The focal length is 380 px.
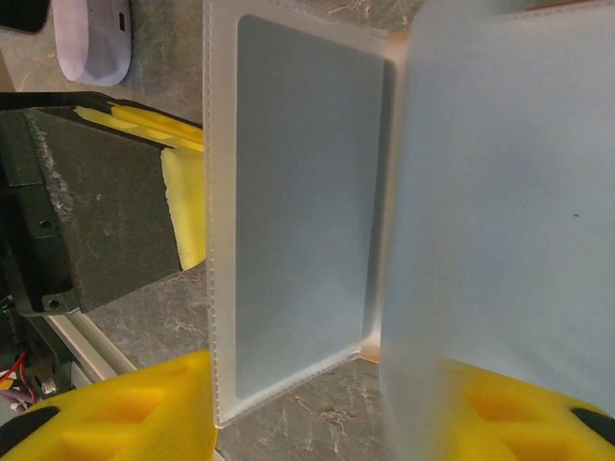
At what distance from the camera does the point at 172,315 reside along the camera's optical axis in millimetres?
209

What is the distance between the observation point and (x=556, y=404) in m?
0.065

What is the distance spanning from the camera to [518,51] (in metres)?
0.094

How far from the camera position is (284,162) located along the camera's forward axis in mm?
81

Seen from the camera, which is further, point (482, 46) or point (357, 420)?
point (357, 420)

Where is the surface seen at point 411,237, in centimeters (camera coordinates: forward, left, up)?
(11.7, -3.1, -0.3)

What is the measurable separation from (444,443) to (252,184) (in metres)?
0.060

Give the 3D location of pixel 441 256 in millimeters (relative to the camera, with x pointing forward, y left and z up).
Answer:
(112, -39, -9)

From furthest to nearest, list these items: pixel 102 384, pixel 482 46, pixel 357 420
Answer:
pixel 357 420 → pixel 482 46 → pixel 102 384

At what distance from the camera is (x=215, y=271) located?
0.259 ft

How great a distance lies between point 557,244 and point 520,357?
33 millimetres

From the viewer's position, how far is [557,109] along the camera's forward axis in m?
0.091

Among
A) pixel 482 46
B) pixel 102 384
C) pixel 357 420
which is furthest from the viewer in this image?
pixel 357 420

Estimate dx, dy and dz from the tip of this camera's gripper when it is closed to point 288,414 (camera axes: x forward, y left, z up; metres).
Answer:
(0.068, 0.010, -0.045)

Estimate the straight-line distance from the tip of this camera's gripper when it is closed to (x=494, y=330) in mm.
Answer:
53

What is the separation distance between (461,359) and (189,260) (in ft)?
0.283

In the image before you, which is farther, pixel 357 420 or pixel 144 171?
pixel 357 420

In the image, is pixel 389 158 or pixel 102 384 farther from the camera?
pixel 389 158

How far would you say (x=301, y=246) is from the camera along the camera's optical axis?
0.090 meters

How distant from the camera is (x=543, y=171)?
0.094 m

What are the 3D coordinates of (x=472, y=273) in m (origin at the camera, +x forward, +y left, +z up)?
(0.108, -0.046, -0.013)

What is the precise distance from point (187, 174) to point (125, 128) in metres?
0.028

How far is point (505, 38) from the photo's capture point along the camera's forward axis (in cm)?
9.5

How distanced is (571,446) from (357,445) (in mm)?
100

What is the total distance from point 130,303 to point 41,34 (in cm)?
20.8

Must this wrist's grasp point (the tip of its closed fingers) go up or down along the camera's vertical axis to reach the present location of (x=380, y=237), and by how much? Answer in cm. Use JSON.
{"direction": "up", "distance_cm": 3.2}

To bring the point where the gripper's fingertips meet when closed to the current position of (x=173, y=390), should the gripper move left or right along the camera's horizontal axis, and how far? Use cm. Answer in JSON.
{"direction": "left", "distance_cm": 2.6}
